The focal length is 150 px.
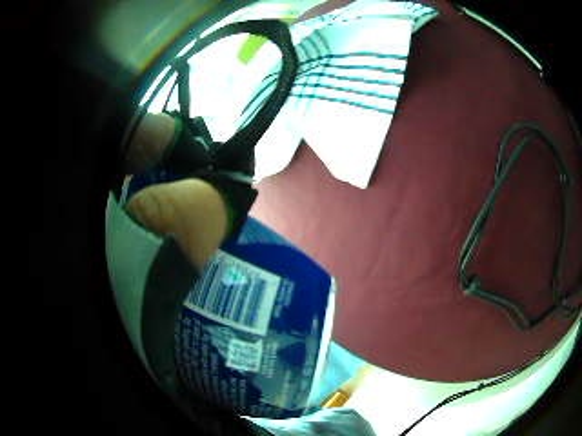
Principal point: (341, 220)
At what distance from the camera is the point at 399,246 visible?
11.6cm

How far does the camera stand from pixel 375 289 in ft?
0.47

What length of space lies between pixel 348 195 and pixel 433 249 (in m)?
0.09

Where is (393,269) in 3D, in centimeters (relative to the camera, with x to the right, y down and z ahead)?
(4.7, 4.5, 12.4)

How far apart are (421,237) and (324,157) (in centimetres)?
10.8

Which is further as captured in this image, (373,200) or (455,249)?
(373,200)

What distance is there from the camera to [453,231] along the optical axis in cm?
8.4

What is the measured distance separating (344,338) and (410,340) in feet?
0.50

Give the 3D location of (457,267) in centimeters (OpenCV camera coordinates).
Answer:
(8.8, 3.7, 8.7)

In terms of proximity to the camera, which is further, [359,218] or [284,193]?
[284,193]

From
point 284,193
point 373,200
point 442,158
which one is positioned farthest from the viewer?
point 284,193

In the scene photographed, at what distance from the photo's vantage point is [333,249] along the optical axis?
16.5 centimetres

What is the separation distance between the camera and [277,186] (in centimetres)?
20.2

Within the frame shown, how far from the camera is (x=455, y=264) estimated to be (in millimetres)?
87

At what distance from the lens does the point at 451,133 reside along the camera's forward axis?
6.7cm

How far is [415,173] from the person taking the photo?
9.2 centimetres

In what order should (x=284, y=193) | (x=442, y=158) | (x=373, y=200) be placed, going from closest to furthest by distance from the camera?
(x=442, y=158) → (x=373, y=200) → (x=284, y=193)

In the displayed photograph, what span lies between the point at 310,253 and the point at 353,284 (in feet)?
0.24

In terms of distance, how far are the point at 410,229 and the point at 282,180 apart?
16.8 centimetres

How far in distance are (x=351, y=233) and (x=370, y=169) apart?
6.2cm

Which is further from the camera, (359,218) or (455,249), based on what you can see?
(359,218)

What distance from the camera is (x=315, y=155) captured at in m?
0.14

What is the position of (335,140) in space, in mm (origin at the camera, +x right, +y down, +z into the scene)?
(-5, -70, 120)
